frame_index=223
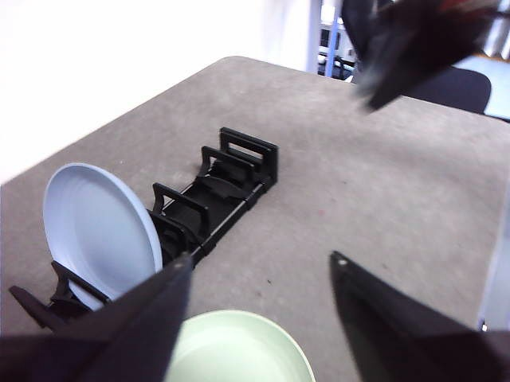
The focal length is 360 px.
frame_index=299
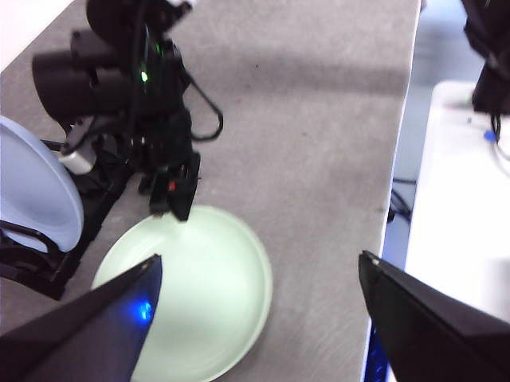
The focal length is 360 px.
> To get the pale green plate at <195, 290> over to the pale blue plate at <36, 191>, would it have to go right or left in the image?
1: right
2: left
2: left
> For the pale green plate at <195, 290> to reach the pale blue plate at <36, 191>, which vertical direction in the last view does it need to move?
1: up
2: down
1: up
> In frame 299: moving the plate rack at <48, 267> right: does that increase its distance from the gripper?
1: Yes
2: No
2: No
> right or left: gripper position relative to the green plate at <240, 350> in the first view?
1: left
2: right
2: right
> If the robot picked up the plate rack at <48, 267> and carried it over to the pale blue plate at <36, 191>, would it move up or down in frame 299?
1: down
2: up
2: up
